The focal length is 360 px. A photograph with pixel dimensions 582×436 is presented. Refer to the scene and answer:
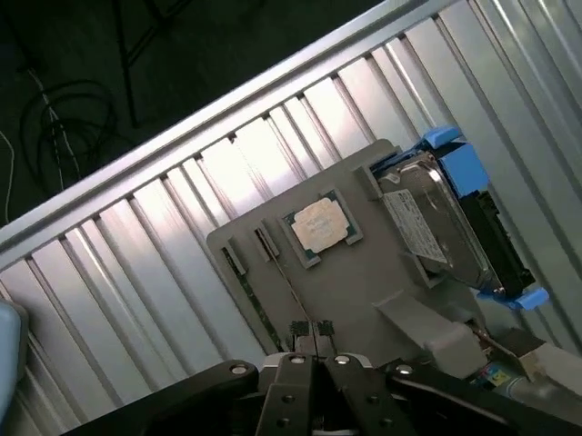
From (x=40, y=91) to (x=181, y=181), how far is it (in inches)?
45.11

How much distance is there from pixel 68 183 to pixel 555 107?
1273mm

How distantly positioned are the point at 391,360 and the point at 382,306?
53 mm

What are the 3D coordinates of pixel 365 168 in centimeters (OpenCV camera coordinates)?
(6.5, -4.7, 31.2)

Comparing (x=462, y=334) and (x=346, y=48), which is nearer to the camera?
(x=462, y=334)

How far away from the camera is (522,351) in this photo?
31.1cm

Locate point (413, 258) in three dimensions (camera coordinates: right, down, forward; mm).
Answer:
(109, 32, 316)

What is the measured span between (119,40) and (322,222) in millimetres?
943

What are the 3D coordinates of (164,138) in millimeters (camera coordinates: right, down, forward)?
(-124, -83, 352)

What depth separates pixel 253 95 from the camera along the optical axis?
0.35 metres

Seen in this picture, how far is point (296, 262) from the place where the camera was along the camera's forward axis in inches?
13.72

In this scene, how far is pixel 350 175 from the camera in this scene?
1.145 feet

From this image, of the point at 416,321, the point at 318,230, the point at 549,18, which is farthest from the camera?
the point at 549,18

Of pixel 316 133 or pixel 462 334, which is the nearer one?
pixel 462 334

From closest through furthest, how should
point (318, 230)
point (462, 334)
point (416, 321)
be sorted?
point (462, 334)
point (416, 321)
point (318, 230)

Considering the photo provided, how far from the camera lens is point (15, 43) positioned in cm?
116.0

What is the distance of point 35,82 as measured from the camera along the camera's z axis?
3.816 ft

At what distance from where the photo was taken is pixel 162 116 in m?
1.15

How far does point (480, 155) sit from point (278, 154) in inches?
8.03

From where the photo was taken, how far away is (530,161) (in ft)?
1.18

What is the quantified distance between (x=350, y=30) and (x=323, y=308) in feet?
0.91

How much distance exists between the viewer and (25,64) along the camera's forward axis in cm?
116.2

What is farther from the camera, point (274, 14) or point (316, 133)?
point (274, 14)
